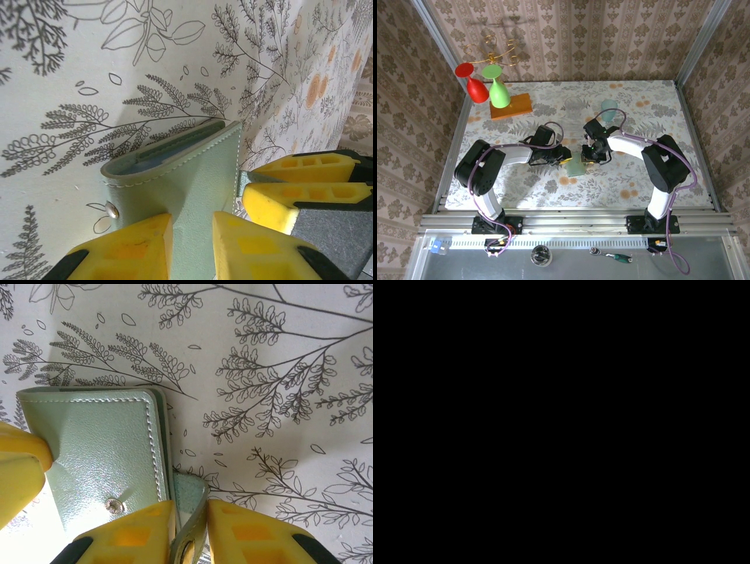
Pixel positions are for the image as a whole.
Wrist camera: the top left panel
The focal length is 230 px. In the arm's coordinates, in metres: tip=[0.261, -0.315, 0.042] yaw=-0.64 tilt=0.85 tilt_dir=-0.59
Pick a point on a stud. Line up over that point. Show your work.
Stud: pixel (112, 211)
Going straight down, the gripper lands at: (179, 215)
Error right in the image ≈ -0.024 m
Error up in the image ≈ 0.012 m
Image right, in the arm's axes = (cos(yaw), sin(yaw)) = (cos(-0.64), sin(-0.64)) = (0.802, -0.597)
Image up, in the arm's axes = (-sin(yaw), cos(yaw)) = (0.597, 0.802)
Move = error right × image right + error up × image up = -0.024 × (0.802, -0.597) + 0.012 × (0.597, 0.802) = (-0.012, 0.024) m
New position = tip + move = (0.261, -0.315) + (-0.012, 0.024) = (0.249, -0.291) m
Length of the move = √((-0.012)² + 0.024²) = 0.027 m
Lined up to begin with (within 0.02 m)? 0.027 ≥ 0.02, so no
